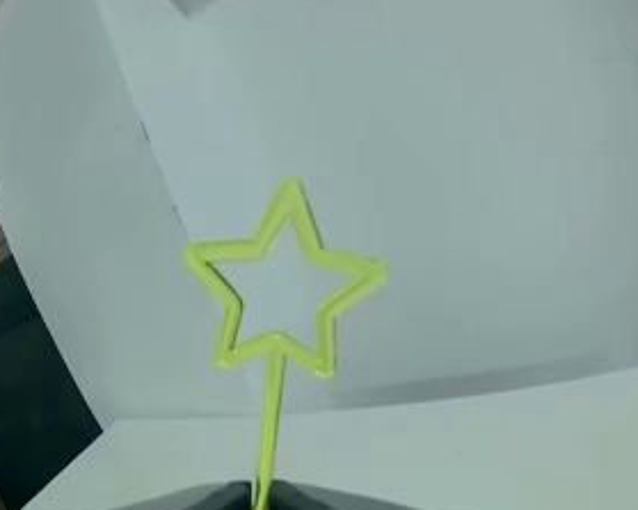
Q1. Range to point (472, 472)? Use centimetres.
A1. The camera is 23.1 cm from point (472, 472).

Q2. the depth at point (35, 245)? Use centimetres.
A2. Depth: 44.8 cm.

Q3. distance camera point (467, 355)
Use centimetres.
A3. The camera is 49.8 cm from point (467, 355).

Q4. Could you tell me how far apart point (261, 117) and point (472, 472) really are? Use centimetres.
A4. ~49.2 cm

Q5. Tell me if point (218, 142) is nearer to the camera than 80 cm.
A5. yes

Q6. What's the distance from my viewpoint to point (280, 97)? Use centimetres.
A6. Close to 47.8 cm.

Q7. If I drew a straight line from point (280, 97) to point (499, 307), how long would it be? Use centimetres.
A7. 42.4 cm or so.

